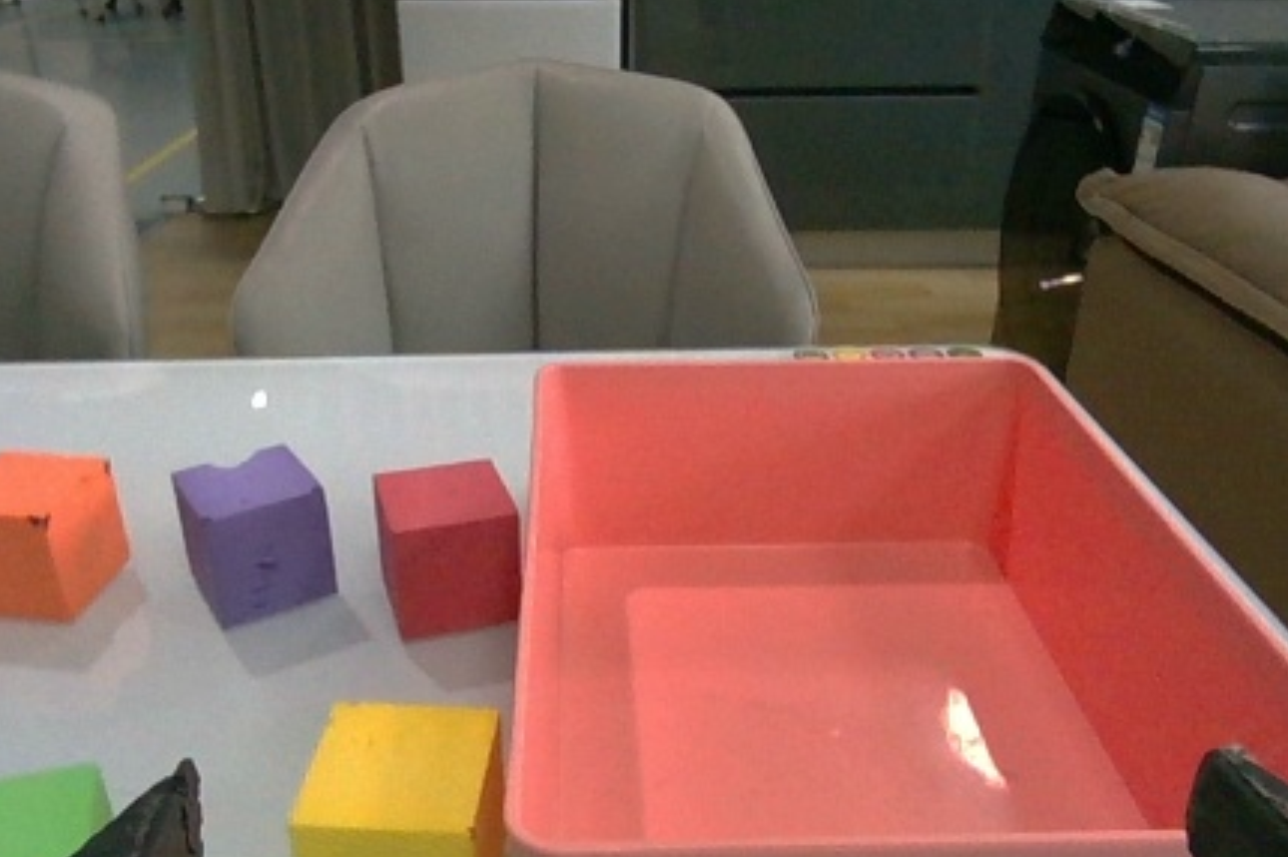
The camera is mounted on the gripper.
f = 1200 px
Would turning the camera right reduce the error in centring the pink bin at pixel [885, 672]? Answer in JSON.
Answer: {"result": "yes"}
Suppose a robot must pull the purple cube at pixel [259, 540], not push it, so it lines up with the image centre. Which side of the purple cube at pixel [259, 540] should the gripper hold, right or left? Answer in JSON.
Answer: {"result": "right"}
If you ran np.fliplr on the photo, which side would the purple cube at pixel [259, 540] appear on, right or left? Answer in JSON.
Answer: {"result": "right"}
